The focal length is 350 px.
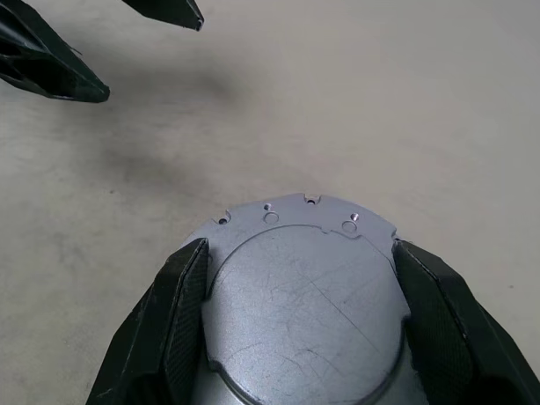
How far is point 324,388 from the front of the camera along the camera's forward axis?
3.01 inches

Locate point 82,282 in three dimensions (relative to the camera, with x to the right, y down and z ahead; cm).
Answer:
(-6.6, 2.8, 11.9)

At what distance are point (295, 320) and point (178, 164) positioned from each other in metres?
0.09

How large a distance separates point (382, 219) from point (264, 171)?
0.06 m

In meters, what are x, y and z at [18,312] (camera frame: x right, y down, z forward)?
(-0.082, 0.036, 0.111)

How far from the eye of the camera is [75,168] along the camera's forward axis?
0.15 meters

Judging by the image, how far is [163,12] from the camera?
0.16m

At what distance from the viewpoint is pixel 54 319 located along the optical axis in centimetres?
11.1

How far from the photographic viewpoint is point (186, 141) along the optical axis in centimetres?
16.3

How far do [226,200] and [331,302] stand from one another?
0.07 meters

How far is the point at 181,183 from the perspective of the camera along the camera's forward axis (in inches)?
5.88

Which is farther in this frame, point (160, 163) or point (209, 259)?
point (160, 163)

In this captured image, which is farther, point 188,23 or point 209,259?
point 188,23

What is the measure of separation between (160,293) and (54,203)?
0.292 feet

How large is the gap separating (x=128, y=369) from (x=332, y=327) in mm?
48

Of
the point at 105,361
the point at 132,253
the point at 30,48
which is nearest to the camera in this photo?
the point at 105,361

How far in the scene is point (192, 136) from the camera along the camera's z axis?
0.543 ft

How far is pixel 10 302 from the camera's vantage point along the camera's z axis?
0.11 metres

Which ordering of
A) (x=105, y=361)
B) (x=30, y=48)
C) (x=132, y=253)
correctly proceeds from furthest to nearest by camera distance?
1. (x=132, y=253)
2. (x=30, y=48)
3. (x=105, y=361)

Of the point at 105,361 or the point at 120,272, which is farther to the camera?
the point at 120,272

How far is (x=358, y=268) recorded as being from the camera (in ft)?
0.32

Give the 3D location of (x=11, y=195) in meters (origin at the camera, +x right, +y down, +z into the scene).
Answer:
(-0.104, -0.003, 0.137)
